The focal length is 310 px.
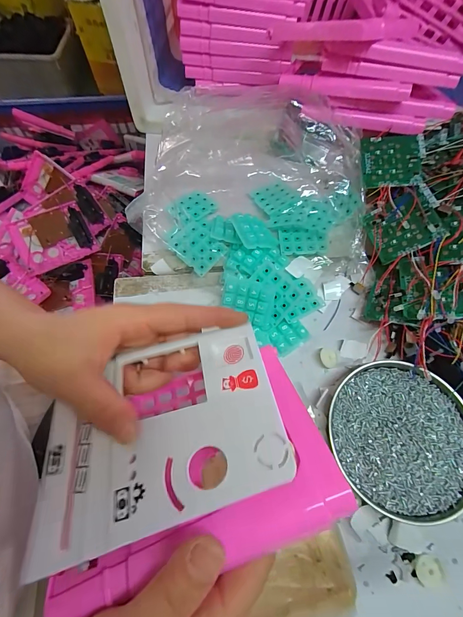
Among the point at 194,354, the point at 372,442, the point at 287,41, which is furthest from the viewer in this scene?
the point at 287,41

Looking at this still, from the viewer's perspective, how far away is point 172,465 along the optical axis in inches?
6.55

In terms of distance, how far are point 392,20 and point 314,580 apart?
68.1 cm

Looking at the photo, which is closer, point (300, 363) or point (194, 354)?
point (194, 354)

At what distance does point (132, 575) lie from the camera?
150 mm

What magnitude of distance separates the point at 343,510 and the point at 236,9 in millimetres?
560

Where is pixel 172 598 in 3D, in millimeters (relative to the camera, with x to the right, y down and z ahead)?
(-25, 123, 130)

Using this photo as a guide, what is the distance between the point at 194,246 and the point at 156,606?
312 millimetres

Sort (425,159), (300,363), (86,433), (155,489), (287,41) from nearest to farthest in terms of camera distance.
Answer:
1. (155,489)
2. (86,433)
3. (300,363)
4. (425,159)
5. (287,41)

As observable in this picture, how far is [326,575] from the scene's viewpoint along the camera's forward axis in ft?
0.780

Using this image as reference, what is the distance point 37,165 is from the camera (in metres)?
0.761

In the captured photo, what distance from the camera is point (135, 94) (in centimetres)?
43.9

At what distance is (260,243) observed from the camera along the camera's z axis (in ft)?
1.161

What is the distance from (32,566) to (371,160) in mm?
474

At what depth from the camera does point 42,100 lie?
93.8 cm

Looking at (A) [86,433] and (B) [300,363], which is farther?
(B) [300,363]

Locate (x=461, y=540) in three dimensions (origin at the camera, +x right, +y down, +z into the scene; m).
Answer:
(0.205, 0.207, 0.272)

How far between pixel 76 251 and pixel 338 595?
0.770 m

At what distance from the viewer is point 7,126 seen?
96.8 cm

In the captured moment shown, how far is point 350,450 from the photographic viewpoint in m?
0.288

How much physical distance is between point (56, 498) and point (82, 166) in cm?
87.9

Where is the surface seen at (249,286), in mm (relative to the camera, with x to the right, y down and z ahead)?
(20, -24, 342)

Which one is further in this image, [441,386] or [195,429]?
[441,386]
